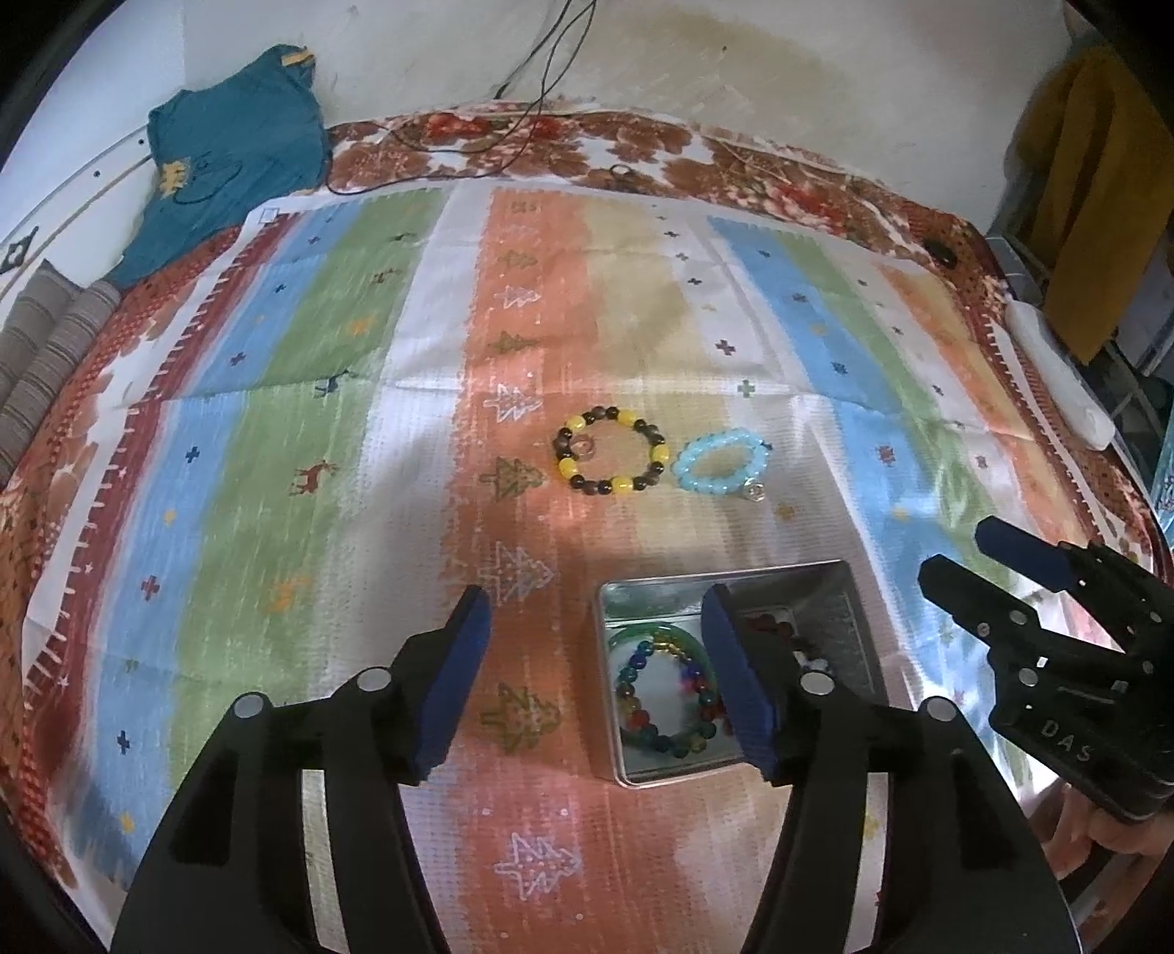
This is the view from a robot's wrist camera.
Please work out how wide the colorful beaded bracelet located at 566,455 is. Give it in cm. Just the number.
7.7
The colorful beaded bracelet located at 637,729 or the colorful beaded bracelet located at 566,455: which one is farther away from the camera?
colorful beaded bracelet located at 566,455
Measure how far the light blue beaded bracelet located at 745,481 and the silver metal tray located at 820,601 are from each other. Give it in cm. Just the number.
11.0
